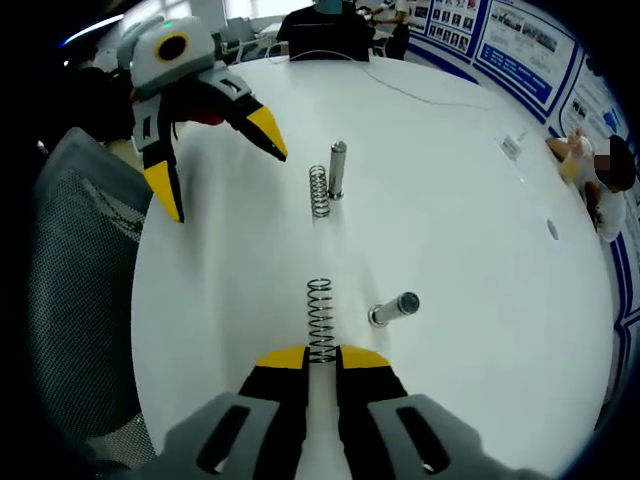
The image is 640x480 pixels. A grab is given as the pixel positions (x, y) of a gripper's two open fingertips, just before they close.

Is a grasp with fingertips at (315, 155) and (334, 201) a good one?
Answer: Yes

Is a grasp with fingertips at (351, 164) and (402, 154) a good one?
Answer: No

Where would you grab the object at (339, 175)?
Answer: [[305, 171], [363, 168]]

